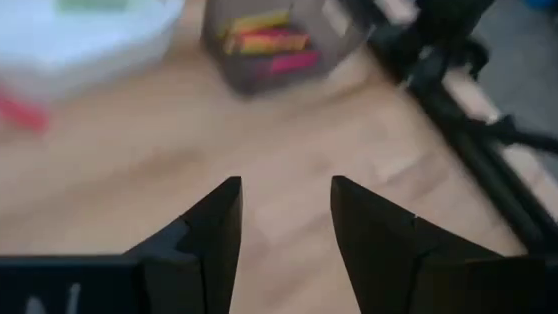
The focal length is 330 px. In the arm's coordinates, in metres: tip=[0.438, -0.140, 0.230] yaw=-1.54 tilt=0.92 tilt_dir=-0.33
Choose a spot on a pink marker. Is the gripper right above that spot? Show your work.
Pink marker: pixel (284, 63)
Going straight down, the gripper lands at: (165, 268)
Gap right in the picture ≈ 0.129 m
Gap up in the picture ≈ 0.277 m
Picture right, in the arm's axes = (cos(yaw), sin(yaw)) = (cos(-1.54), sin(-1.54)) = (0.031, -1.000)
Picture up, in the arm's axes = (-sin(yaw), cos(yaw)) = (1.000, 0.031)
Move = gap right * picture right + gap up * picture up = 0.129 * (0.031, -1.000) + 0.277 * (1.000, 0.031) = (0.281, -0.120) m
New position = tip + move = (0.438, -0.140) + (0.281, -0.120) = (0.719, -0.260) m
Distance to move = sqrt(0.281^2 + (-0.120)^2) = 0.306 m
Lined up (within 0.02 m)? 0.306 >= 0.02, so no
